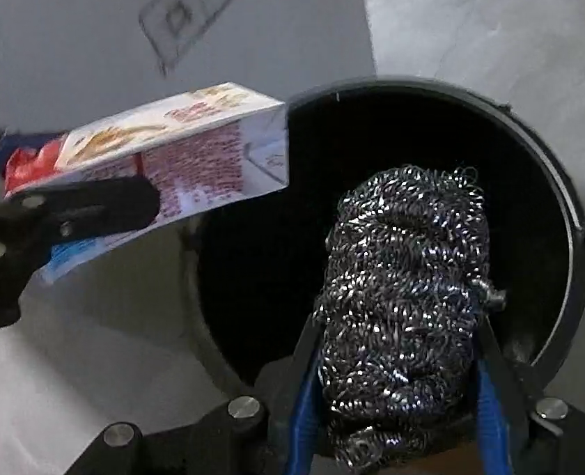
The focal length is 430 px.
Range to the steel wool scrubber located at (x=404, y=315), in inches? Answer in JSON.
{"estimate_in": 3.6}
So how far away from us is the carton located at (x=181, y=154) in this picture, in inches? Answer in JSON.
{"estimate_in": 5.6}
I need to know: is the spot at (x=173, y=43) over 8.1 inches from the camera? Answer in JSON.
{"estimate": true}
If I'm looking through this camera, how far away is the spot at (x=458, y=200), in inches? Answer in JSON.
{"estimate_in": 4.2}
Do you think the spot at (x=138, y=384) or the spot at (x=232, y=118) is closer to the camera? Answer in JSON.
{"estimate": "spot at (x=232, y=118)"}
What's the depth of the spot at (x=533, y=59) in this frame, in inches? Answer in JSON.
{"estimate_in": 39.7}
